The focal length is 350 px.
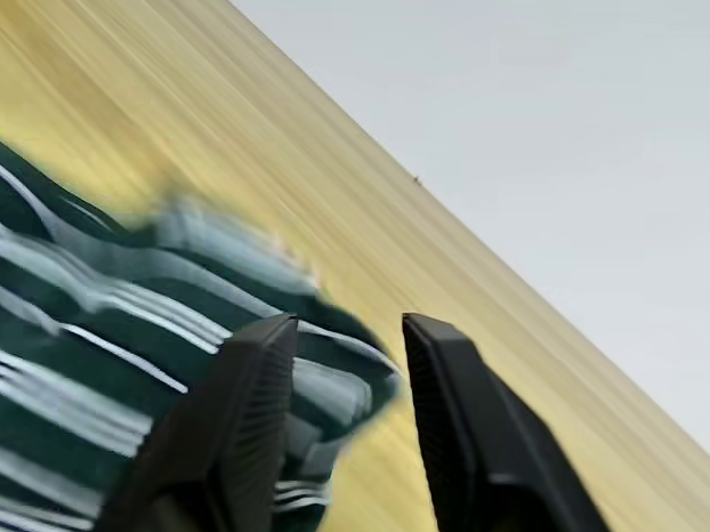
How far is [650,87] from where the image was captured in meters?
0.426

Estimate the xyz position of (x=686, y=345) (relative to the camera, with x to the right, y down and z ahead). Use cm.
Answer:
(45.5, 10.9, 47.0)

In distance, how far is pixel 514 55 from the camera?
0.468m

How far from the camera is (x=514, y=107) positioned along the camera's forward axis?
486mm

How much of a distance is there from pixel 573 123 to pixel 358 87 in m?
0.308

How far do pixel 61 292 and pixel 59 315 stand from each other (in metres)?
0.011

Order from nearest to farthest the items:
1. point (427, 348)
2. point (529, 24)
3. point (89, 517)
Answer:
point (427, 348) < point (89, 517) < point (529, 24)

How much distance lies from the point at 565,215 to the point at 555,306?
0.453 feet

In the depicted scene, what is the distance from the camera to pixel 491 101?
19.50 inches

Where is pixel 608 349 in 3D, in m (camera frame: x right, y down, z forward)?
(0.377, 0.125, 0.513)

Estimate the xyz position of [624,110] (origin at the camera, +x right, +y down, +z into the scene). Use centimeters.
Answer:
(33.1, -19.0, 44.2)

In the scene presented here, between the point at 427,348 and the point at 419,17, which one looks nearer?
the point at 427,348

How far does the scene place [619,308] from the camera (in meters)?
0.491

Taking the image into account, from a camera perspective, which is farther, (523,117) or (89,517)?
(523,117)

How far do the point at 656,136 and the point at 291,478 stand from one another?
548 mm

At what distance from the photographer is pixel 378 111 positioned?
1.850ft

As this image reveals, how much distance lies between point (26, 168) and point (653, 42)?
0.595m

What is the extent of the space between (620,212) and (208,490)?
56.5cm

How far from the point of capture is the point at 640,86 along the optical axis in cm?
42.9

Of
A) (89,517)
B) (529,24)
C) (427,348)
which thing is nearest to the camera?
(427,348)

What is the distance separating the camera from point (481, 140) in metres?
0.517

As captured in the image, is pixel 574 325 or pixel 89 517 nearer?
pixel 89 517

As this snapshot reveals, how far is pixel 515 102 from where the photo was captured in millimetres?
484
